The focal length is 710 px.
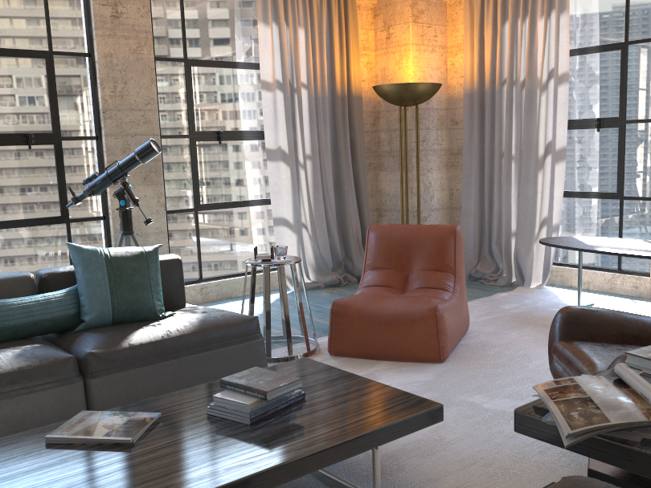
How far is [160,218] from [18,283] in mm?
2157

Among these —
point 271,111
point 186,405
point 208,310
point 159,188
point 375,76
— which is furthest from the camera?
point 375,76

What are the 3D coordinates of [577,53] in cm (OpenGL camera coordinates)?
(216, 163, -607)

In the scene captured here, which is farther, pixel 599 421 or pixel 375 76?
pixel 375 76

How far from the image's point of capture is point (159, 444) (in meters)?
2.46

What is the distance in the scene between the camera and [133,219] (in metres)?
5.82

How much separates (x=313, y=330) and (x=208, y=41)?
287 cm

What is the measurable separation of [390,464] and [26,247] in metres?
3.64

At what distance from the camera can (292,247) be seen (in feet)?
21.7

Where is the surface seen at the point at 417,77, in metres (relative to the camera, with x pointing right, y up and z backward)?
(0.89, 1.61, -6.91)

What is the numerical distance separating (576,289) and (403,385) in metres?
2.98

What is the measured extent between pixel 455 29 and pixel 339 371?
191 inches

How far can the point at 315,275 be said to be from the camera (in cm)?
666

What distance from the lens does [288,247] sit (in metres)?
6.61

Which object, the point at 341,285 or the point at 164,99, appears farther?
the point at 341,285

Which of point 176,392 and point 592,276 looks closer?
point 176,392

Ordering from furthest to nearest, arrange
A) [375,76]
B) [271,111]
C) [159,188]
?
[375,76] > [271,111] > [159,188]

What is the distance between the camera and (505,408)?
3.45m

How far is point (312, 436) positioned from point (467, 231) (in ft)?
15.4

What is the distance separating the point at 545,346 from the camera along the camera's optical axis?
4474 mm

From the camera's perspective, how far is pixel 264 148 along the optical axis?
6.61m

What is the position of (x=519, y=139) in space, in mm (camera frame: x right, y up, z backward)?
(1722, 930, -6284)

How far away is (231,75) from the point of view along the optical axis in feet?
20.8
